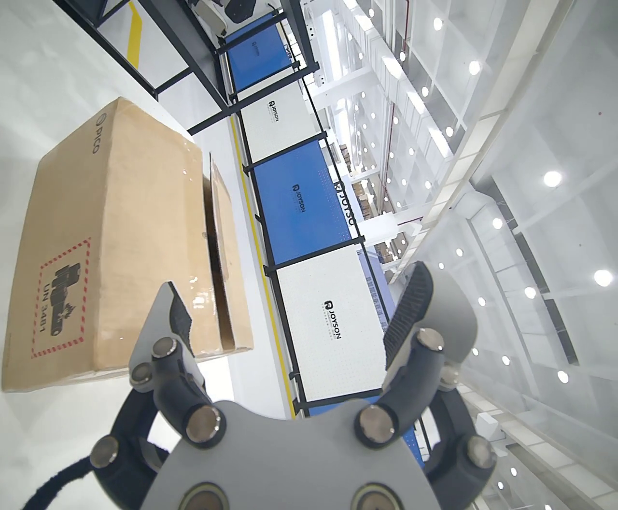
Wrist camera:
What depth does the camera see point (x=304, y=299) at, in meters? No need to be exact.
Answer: 2.56m
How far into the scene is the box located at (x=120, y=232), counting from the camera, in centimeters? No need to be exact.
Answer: 22cm
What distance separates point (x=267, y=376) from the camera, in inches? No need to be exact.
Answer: 80in
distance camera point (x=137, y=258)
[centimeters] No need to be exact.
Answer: 23cm
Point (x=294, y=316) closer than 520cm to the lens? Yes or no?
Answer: yes
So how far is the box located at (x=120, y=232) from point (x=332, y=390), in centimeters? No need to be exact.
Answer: 247cm
